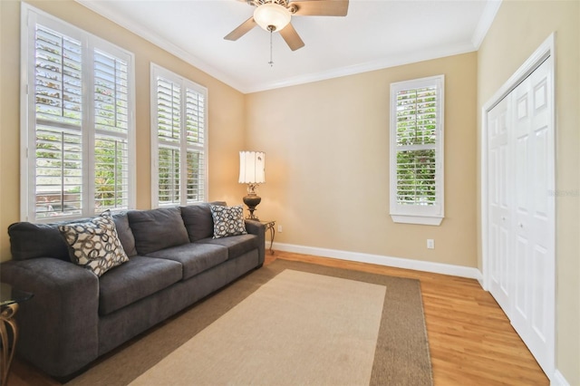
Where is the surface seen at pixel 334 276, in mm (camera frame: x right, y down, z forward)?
(574, 1072, 3238)

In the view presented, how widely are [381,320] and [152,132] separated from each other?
3.19 metres

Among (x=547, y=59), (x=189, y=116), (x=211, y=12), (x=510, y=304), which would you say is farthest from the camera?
(x=189, y=116)

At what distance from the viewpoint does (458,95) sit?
10.7ft

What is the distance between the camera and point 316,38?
121 inches

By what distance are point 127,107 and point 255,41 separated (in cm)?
168

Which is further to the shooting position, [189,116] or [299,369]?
[189,116]

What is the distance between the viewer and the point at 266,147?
4605 millimetres

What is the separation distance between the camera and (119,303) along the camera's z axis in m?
1.76

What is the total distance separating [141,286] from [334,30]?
3.20m

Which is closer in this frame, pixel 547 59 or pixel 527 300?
pixel 547 59

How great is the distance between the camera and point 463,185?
3.26 meters

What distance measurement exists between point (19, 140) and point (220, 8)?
6.91 feet

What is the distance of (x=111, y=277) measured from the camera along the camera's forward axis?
186 centimetres

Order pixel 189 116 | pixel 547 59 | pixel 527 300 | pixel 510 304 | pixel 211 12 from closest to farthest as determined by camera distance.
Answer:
pixel 547 59 < pixel 527 300 < pixel 510 304 < pixel 211 12 < pixel 189 116

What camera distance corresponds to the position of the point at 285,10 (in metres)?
2.10

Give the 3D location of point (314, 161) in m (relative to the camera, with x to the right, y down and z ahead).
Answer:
(0.41, -0.52, 4.21)

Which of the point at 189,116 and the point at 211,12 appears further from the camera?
the point at 189,116

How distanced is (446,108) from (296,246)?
9.84 ft

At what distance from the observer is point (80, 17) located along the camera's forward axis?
2.39 meters

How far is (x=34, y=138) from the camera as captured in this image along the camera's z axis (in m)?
2.08

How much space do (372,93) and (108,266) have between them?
3.79m

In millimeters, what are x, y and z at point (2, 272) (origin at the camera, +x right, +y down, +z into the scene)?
(-1946, 536, 1712)
